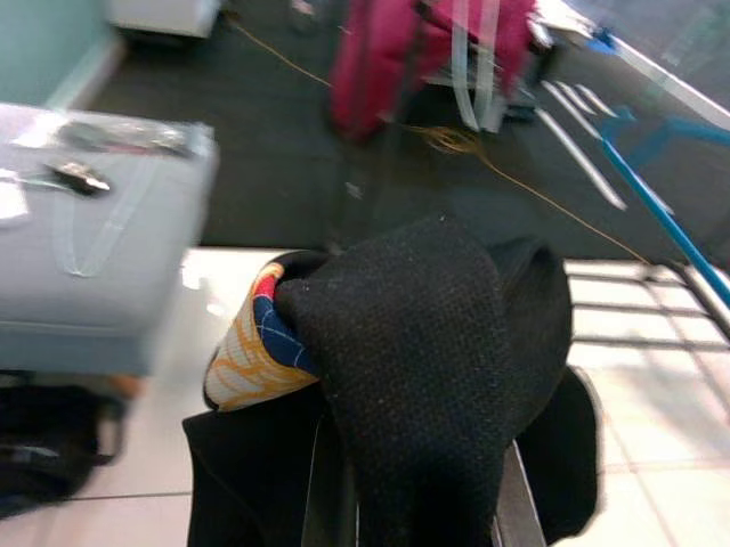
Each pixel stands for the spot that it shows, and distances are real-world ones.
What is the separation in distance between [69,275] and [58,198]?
7.00 inches

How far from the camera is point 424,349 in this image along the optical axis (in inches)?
2.42

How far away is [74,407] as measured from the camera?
31.60 inches

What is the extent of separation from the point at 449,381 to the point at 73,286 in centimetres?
69.6

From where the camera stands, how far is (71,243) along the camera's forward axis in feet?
2.198

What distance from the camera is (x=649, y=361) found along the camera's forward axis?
1.141 meters

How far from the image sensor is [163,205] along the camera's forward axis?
772mm

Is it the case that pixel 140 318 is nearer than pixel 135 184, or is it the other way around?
pixel 140 318

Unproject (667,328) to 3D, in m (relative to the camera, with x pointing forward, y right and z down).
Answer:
(1.233, 0.805, 0.157)

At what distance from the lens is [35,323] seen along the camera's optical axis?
0.593 meters

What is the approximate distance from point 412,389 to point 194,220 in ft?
2.616

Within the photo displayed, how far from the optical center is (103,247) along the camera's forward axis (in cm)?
67.6

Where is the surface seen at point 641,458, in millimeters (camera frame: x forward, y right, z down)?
(955, 569, 393)

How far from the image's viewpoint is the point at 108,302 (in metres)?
0.621

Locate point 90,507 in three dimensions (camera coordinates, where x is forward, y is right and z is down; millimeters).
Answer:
(762, -463, 395)

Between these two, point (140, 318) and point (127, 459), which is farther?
point (127, 459)

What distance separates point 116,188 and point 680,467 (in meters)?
1.223

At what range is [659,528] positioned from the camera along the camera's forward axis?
0.868 m

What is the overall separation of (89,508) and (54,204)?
0.503m

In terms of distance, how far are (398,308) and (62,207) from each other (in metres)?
0.823
